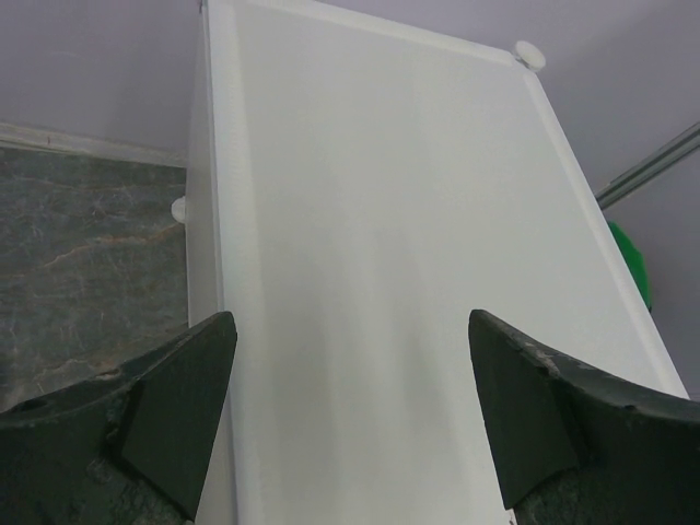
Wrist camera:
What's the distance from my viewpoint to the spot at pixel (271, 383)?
0.193 m.
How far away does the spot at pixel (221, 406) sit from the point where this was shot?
0.134 m.
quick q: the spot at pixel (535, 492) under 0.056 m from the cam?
No.
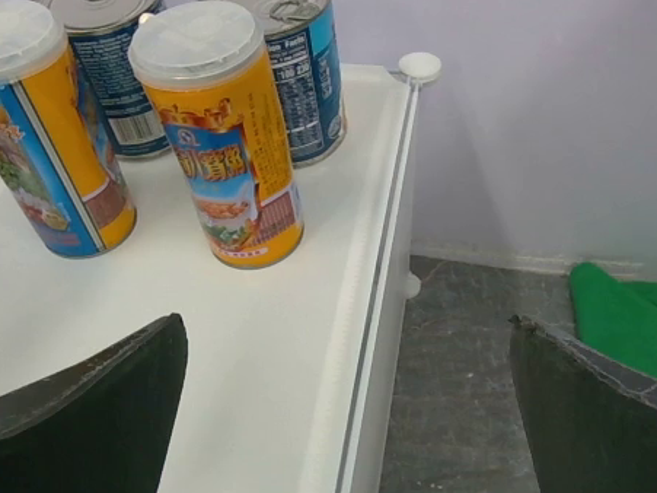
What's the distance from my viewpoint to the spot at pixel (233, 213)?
0.326 m.
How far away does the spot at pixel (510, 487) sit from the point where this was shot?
0.548 m.
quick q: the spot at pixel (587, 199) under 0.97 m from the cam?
Yes.
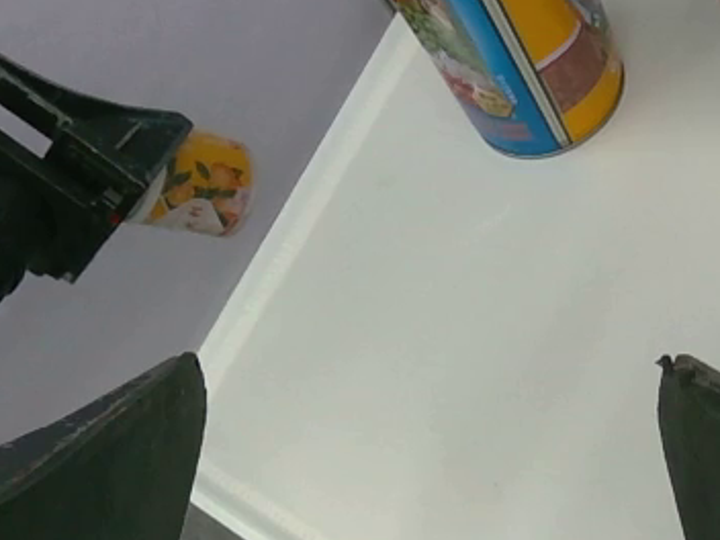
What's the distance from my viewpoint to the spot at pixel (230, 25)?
0.812 m.
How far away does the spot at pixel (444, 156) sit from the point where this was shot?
0.337 m.
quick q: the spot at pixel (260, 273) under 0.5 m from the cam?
Yes.
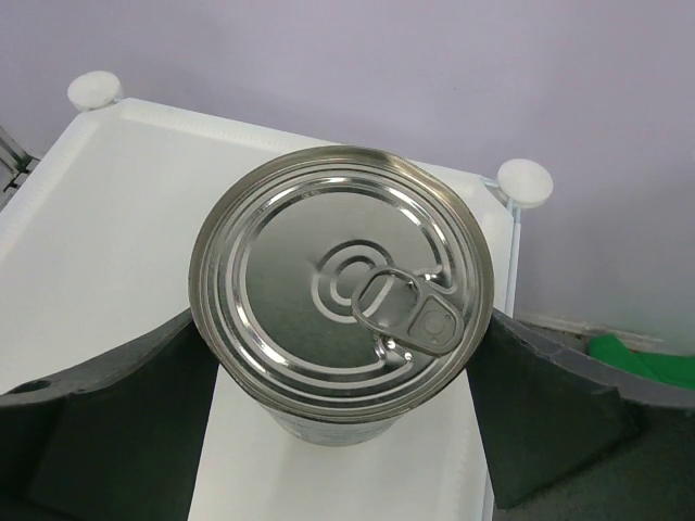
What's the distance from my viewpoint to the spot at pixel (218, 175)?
0.269 m.
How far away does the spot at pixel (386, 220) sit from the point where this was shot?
0.127 m.
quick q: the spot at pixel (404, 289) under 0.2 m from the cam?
Yes.
